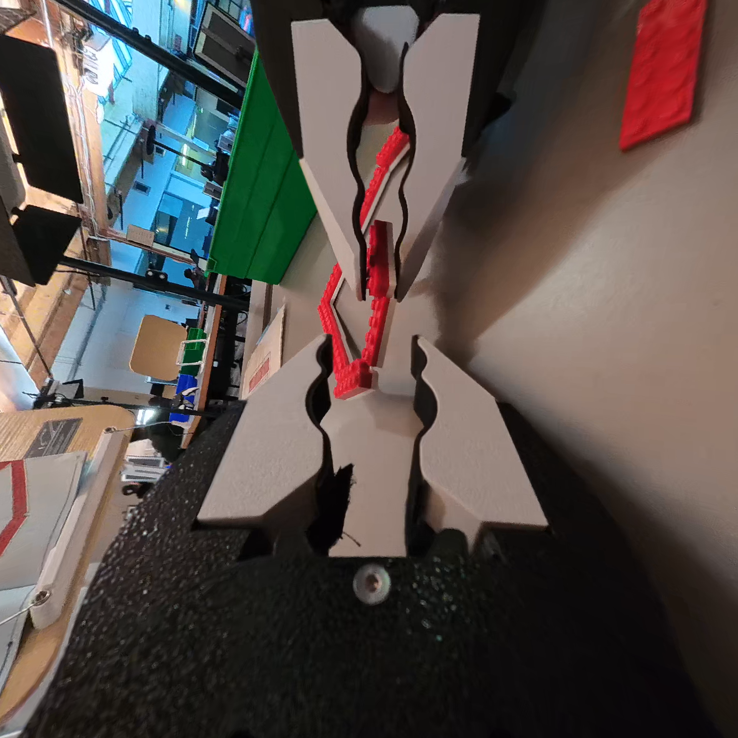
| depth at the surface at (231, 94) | 1.215 metres |
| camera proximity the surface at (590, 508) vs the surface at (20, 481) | The surface at (590, 508) |
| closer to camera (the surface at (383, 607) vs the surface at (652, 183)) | The surface at (383, 607) |
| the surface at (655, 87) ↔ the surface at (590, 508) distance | 0.124 metres |
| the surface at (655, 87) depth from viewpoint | 0.093 metres |
